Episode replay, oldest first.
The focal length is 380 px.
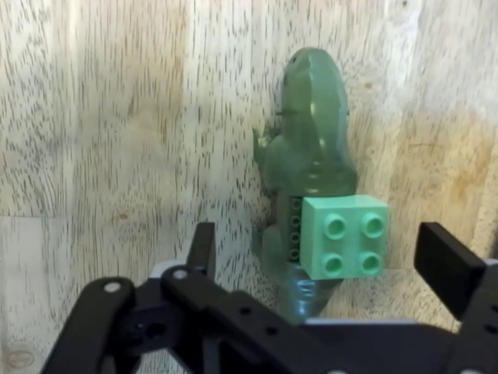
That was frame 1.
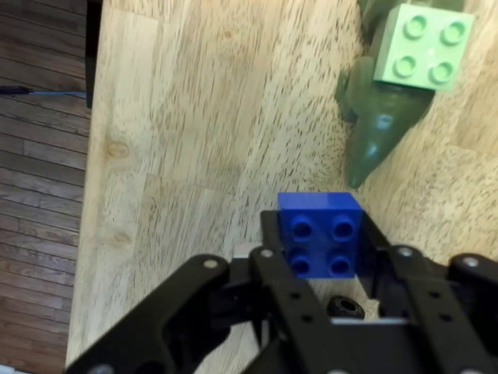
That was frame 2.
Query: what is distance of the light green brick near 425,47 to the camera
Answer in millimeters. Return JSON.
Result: {"answer_mm": 167}
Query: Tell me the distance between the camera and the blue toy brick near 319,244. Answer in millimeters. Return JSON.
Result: {"answer_mm": 156}
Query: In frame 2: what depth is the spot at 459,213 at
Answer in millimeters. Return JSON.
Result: {"answer_mm": 272}
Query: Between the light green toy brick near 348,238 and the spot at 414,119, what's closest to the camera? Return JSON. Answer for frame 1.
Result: {"answer": "light green toy brick near 348,238"}
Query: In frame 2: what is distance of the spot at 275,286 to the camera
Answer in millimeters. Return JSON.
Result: {"answer_mm": 101}
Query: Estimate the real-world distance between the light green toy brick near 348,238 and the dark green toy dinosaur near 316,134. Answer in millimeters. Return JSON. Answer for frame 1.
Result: {"answer_mm": 47}
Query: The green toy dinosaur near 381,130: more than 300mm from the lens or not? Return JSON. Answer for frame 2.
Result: {"answer": false}
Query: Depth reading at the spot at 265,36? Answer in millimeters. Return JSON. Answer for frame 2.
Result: {"answer_mm": 233}
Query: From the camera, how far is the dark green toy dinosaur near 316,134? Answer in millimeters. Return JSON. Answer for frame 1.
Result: {"answer_mm": 166}
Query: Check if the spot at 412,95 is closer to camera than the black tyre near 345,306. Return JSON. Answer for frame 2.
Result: {"answer": true}
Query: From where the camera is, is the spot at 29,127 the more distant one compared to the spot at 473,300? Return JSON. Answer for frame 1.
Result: {"answer": true}
